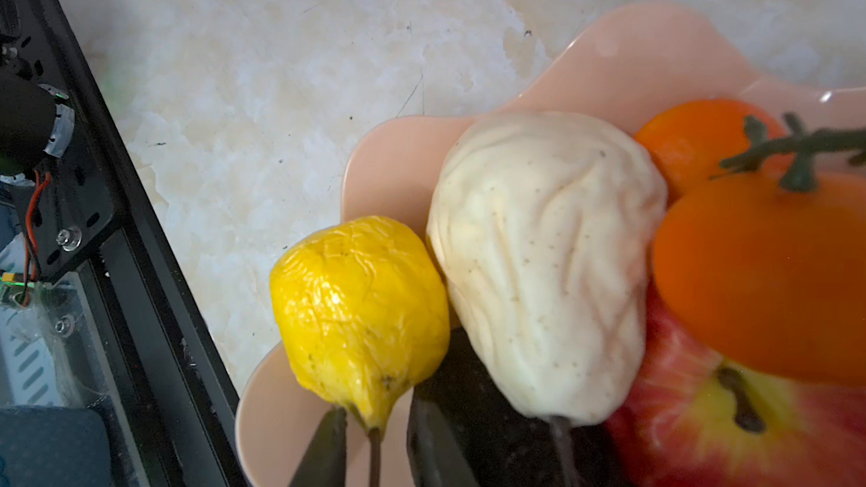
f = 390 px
The gripper is over the large yellow fruit at (357, 290) and must go to the red apple. Which way across the image should it move, right or left?
Answer:
Right.
In this photo, which edge of the large yellow fruit at (357, 290) faces toward the red apple: left or right?
Answer:
Right.
